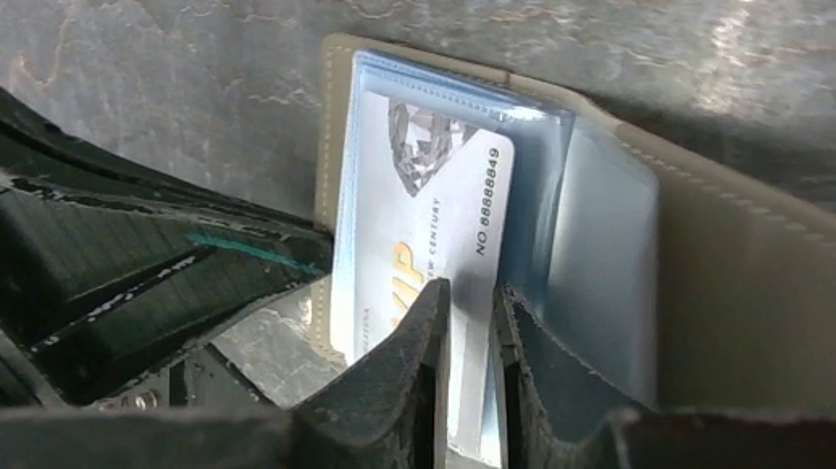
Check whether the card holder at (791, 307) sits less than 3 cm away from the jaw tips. no
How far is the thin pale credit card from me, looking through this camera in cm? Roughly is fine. ~15 cm
